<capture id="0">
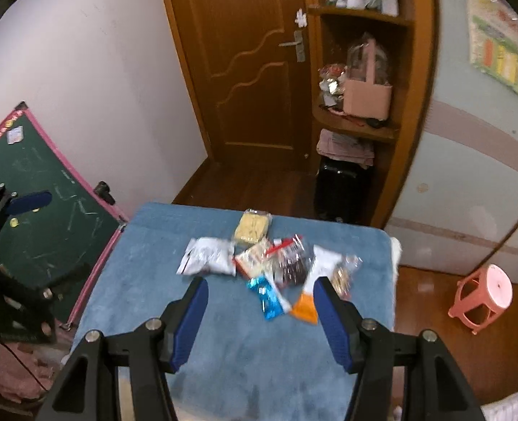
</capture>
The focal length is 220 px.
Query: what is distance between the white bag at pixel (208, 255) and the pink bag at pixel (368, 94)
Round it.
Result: 0.73 m
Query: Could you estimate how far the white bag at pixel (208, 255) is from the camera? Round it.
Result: 0.40 m
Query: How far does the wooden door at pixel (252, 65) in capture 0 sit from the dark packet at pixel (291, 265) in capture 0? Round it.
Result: 1.21 m
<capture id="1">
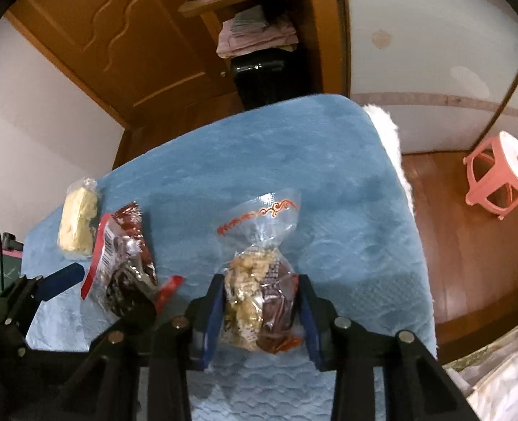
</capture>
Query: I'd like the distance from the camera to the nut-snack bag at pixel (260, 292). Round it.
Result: 0.10 m
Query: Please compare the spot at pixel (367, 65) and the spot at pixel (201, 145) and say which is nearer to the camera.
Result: the spot at pixel (201, 145)
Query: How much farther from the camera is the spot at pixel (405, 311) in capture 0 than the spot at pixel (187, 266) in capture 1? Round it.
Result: 0.71 m
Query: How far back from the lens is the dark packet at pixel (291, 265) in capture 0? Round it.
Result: 0.39 m
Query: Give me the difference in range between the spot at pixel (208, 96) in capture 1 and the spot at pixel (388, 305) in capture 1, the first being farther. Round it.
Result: 1.10 m
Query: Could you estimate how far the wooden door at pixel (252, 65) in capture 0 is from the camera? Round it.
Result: 1.11 m
